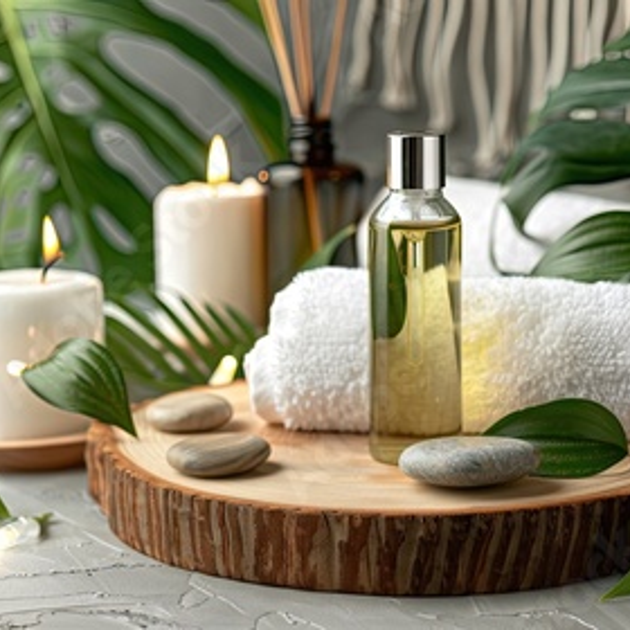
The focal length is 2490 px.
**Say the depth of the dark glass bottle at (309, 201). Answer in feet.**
5.2

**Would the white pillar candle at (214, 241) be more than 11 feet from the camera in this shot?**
No.

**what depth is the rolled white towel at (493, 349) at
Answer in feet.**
4.1

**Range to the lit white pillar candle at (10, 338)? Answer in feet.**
4.3

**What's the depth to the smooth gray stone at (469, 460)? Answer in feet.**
3.8

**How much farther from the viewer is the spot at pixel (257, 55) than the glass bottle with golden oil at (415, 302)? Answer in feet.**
2.4

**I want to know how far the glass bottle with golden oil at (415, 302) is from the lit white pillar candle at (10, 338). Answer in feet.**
0.8

